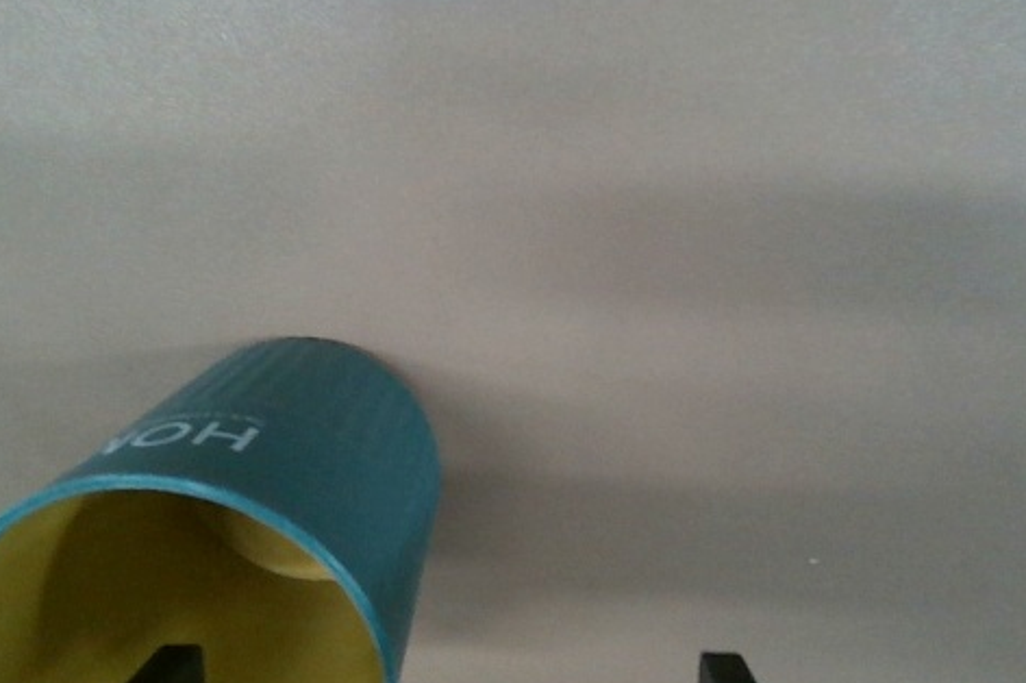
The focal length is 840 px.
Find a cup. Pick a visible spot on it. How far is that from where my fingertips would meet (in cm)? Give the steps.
Where the fingertips would meet: pixel (458, 668), depth ≈ 16.4 cm
Cup: pixel (251, 549), depth ≈ 24.7 cm
Ahead = object depth - fingertip depth = 24.7 - 16.4 = 8.3 cm
Right of the fingertips ≈ -6.7 cm
Down from the fingertips ≈ -0.5 cm
Distance = √(ahead² + right² + down²) = √(8.3² + (-6.7)² + (-0.5)²) = 10.7 cm
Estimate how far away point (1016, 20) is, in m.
0.20
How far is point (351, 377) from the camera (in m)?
0.21
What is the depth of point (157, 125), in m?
0.21
